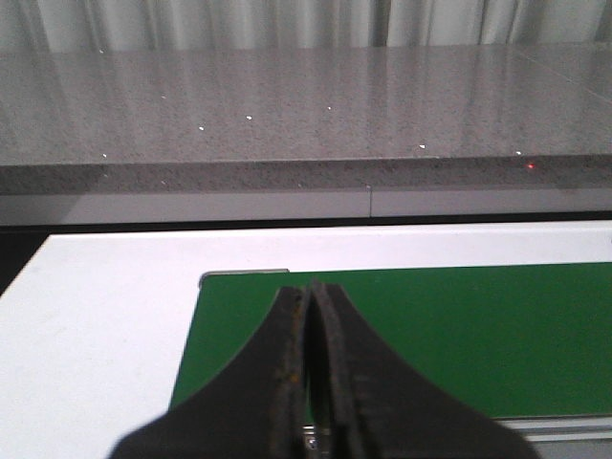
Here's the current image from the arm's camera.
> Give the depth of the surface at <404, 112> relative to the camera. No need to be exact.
698 millimeters
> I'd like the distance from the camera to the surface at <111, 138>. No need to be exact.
634 millimeters
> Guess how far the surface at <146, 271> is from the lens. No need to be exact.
539 millimeters
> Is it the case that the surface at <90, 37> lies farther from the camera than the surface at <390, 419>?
yes
